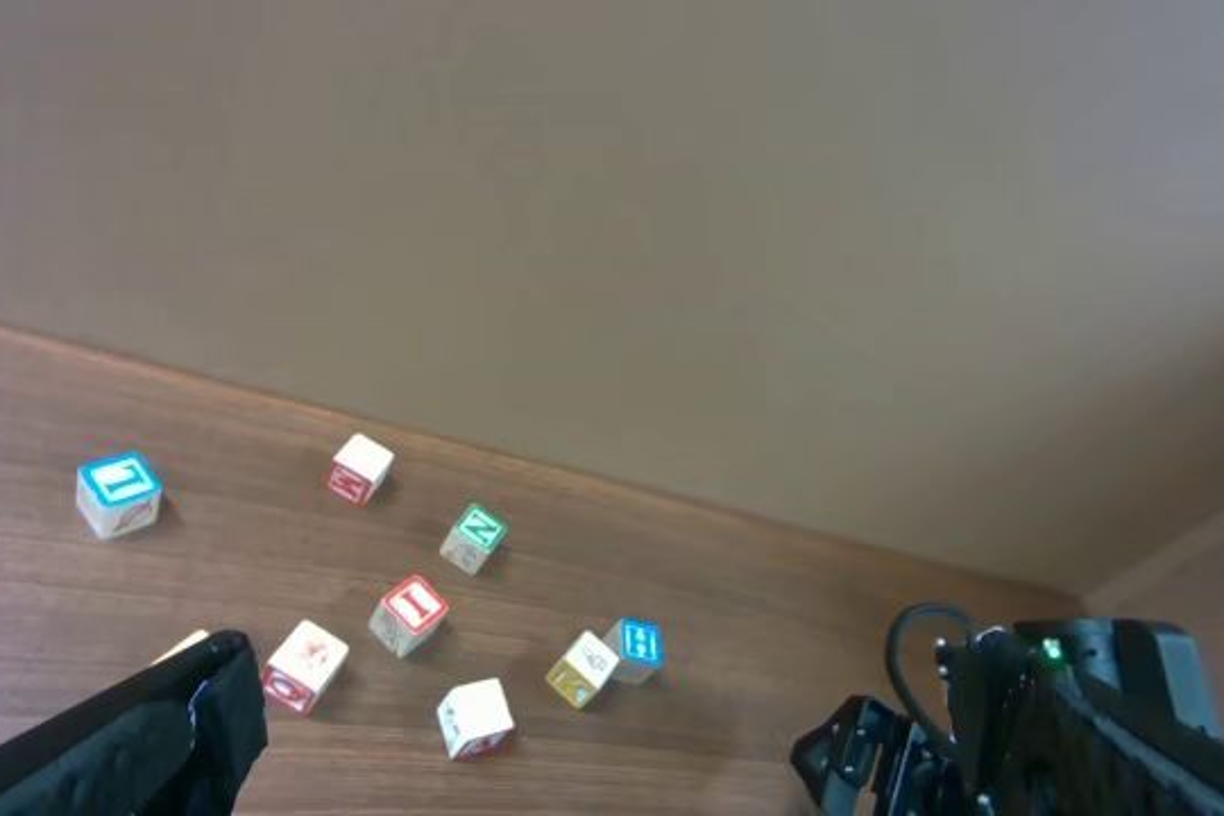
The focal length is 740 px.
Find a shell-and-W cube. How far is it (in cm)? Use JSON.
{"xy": [119, 488], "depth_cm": 39.8}
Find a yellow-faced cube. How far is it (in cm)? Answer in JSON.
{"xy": [583, 669], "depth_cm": 46.4}
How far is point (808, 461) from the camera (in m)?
0.671
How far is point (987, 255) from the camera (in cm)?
54.0
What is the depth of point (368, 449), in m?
0.501
